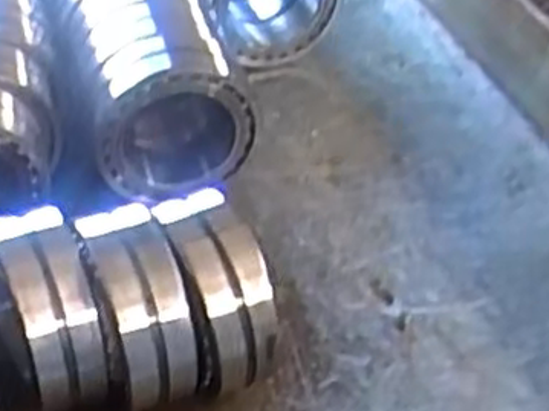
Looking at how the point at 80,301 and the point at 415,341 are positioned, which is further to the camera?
the point at 415,341

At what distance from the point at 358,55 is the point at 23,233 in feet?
1.83

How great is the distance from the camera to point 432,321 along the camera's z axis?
912 mm

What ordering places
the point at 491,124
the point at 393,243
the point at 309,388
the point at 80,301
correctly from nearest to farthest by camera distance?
the point at 80,301 < the point at 309,388 < the point at 393,243 < the point at 491,124

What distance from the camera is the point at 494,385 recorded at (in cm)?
86.3

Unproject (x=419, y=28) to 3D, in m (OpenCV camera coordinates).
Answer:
(0.171, -0.210, 1.277)

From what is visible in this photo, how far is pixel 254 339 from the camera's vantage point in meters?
0.78

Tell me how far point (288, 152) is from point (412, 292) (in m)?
0.22

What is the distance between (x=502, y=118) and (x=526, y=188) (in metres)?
0.10

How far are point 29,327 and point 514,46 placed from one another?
625 mm

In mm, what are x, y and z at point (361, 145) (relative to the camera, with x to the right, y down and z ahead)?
(88, -60, 1080)

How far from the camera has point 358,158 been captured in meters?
1.07

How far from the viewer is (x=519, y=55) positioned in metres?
1.12

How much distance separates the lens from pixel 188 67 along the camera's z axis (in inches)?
36.56

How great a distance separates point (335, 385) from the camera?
2.811 ft

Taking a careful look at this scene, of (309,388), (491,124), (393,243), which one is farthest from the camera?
(491,124)

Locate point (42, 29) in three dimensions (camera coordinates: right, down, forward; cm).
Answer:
(-23.8, -17.9, 104.4)

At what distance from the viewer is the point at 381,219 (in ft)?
3.32

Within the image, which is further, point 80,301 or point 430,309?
point 430,309

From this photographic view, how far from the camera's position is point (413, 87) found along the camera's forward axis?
1187mm

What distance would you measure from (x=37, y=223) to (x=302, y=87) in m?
0.48

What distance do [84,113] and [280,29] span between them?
0.31m

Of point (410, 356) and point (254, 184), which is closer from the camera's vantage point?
point (410, 356)
